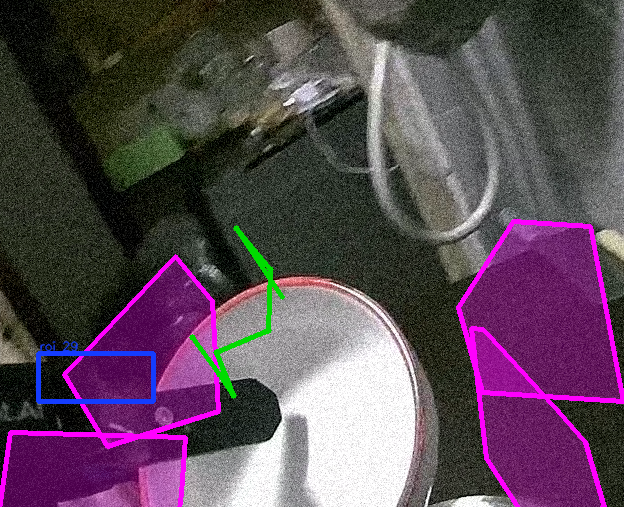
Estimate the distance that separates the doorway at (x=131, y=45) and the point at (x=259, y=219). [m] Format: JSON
{"result_m": 1.08}
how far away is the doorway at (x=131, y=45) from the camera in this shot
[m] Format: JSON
{"result_m": 2.08}
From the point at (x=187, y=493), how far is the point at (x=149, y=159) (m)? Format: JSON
{"result_m": 2.02}
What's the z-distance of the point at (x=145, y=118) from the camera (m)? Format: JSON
{"result_m": 2.16}
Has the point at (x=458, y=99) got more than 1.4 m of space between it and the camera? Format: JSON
{"result": false}
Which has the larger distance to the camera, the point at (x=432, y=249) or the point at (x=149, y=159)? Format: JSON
{"result": "point at (x=149, y=159)"}
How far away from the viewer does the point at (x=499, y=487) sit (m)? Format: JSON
{"result_m": 0.42}
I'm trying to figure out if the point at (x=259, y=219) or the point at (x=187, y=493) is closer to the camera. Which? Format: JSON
{"result": "point at (x=187, y=493)"}
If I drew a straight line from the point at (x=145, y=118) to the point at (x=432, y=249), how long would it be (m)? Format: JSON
{"result_m": 1.21}
